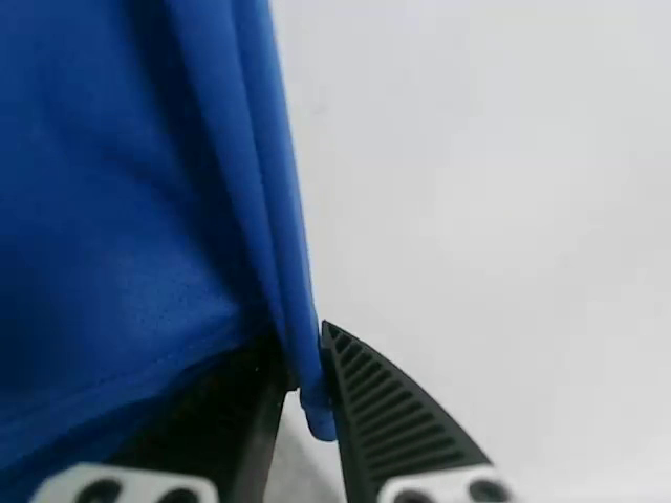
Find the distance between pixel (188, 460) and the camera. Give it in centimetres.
~8.2 centimetres.

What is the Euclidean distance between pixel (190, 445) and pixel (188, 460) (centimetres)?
~0.3 centimetres.

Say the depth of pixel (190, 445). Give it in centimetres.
~8.5 centimetres.

